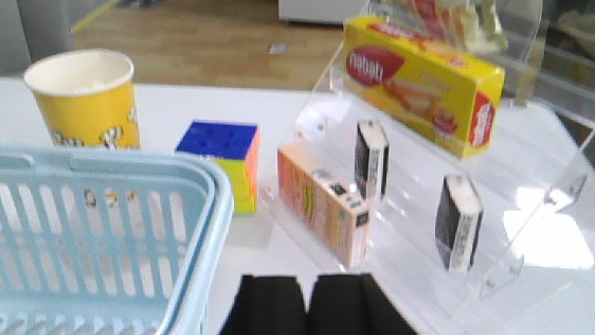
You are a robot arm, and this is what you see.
Tell me the width of the orange carton @ (438, 89) in the real world.
Answer:
89 mm.
How far does the orange carton @ (438, 89) lie from the point of view of this shot?
Answer:
498 mm.
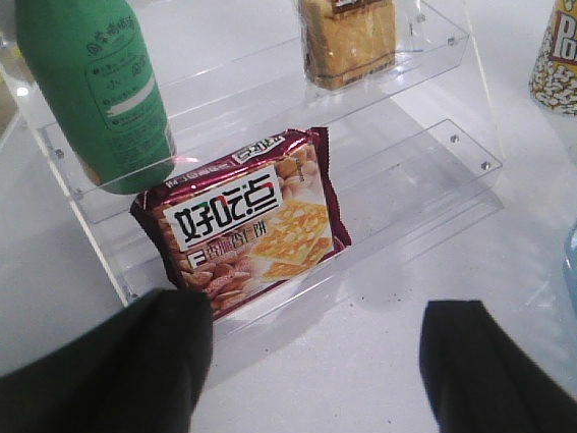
Tell me the width of the maroon snack packet in the real world.
Answer:
133 mm.
How far does the maroon snack packet lie from the point of view of this shot?
Answer:
353 mm.
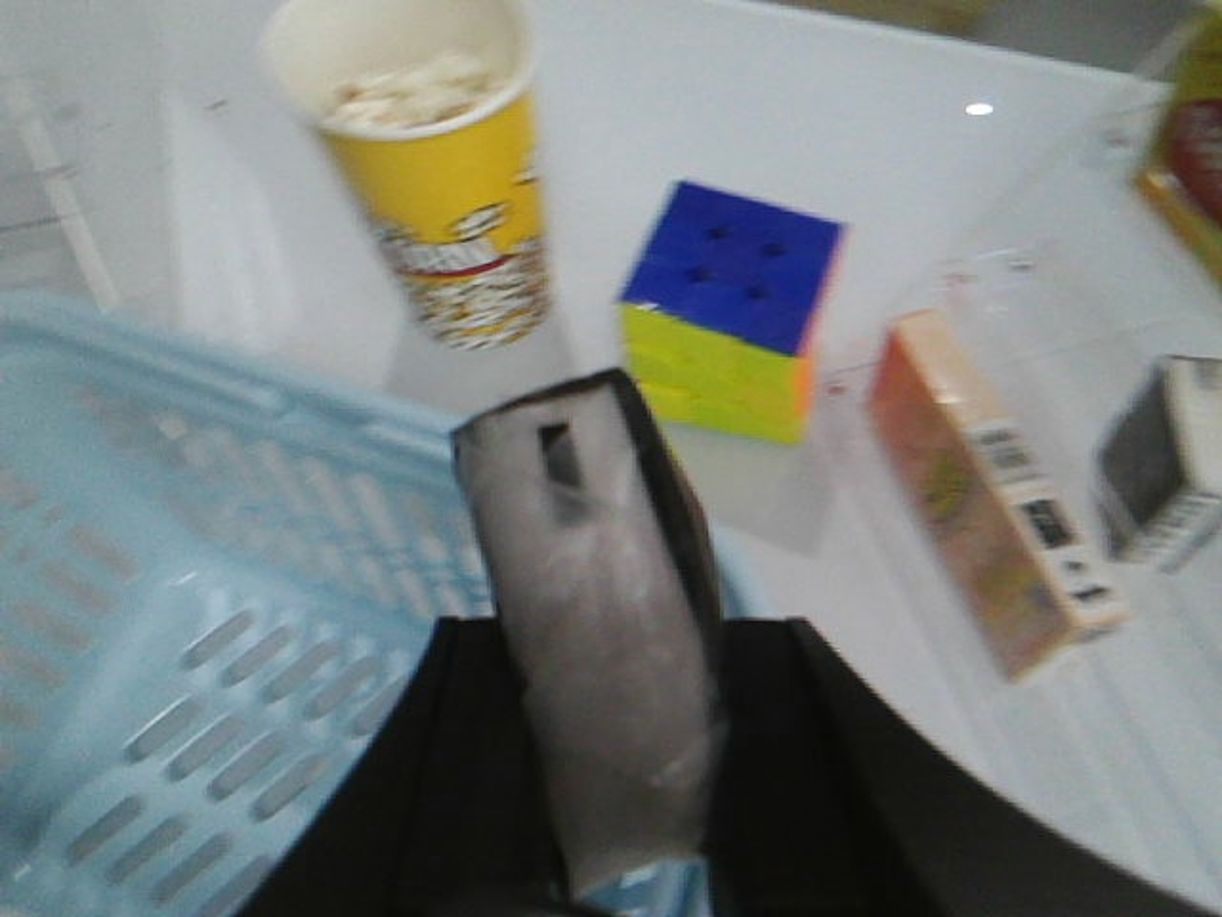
Tell me the width of the colour cube @ (722, 295) in the real world.
Answer:
89 mm.
How far does the colour cube @ (722, 295) lie from the point of view of this shot?
Answer:
442 mm.
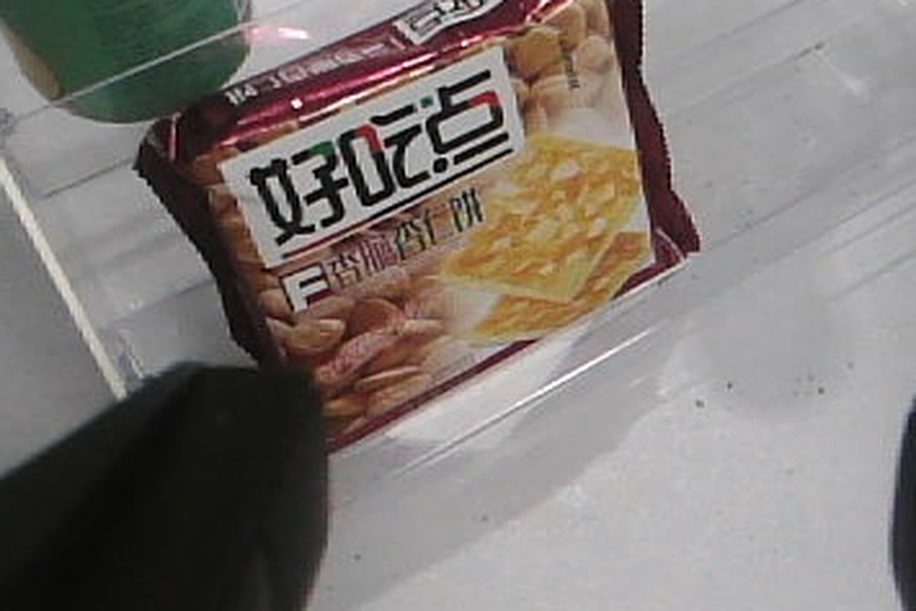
Tell me the width of the red-brown snack packet in the real world.
Answer:
134 mm.
How far does the red-brown snack packet lie from the point of view of this shot?
Answer:
351 mm.
